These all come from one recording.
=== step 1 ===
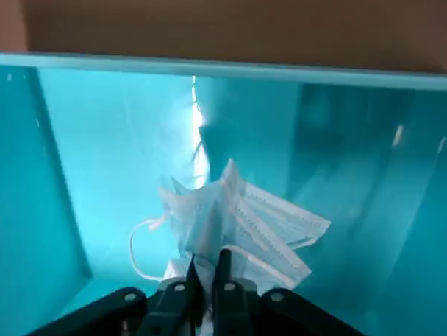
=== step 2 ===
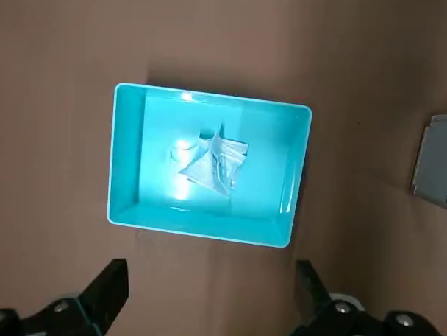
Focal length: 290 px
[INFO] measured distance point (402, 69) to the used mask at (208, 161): 404 mm
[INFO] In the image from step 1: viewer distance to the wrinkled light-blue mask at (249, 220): 159 mm
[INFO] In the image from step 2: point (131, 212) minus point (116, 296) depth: 429 mm
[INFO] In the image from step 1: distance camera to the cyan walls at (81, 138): 232 mm
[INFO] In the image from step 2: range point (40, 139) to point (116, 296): 582 mm
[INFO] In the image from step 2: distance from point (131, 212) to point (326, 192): 389 mm
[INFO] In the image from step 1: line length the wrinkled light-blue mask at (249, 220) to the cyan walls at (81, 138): 158 mm
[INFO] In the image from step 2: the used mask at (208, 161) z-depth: 517 mm
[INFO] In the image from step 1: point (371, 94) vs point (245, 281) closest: point (245, 281)
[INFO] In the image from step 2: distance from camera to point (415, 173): 551 mm
